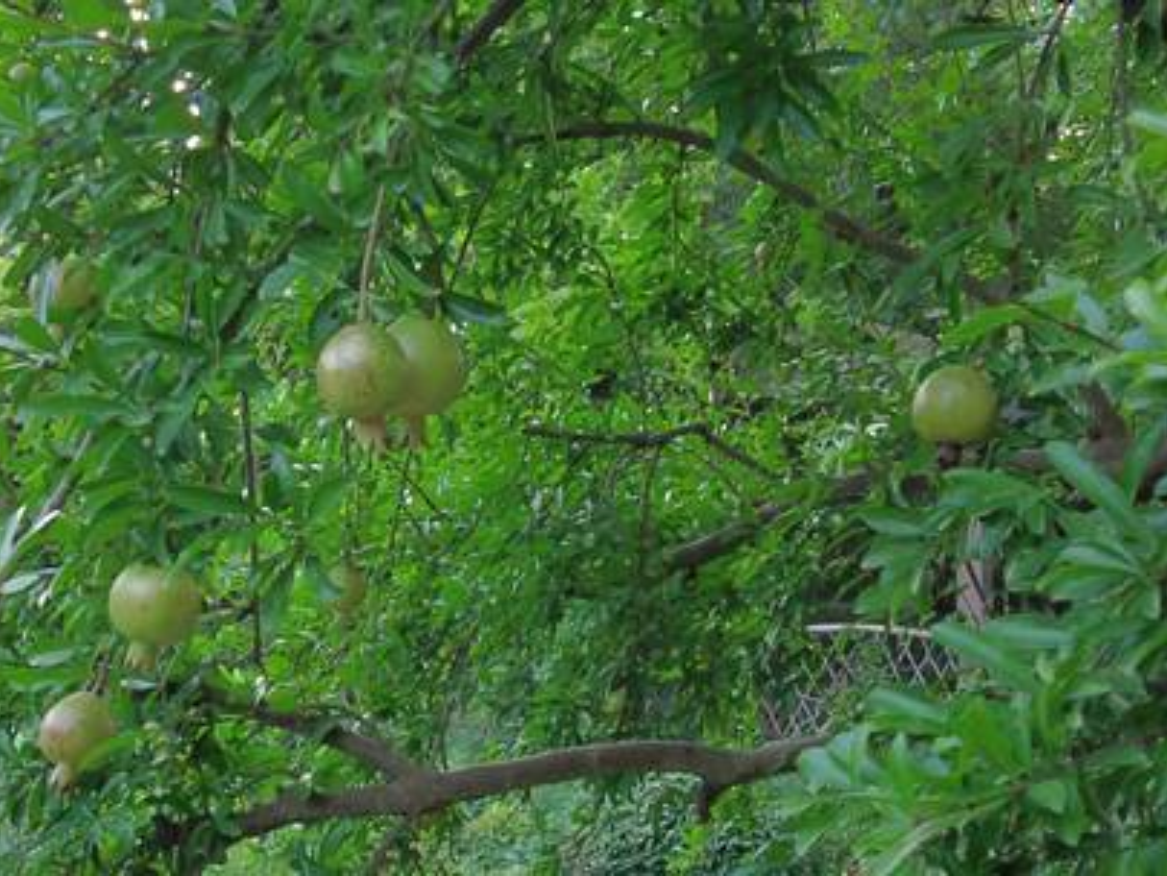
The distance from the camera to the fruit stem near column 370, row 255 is 1.91 m.
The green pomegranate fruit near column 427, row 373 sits 1.95 m from the camera.
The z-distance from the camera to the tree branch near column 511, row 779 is 2.69 m.
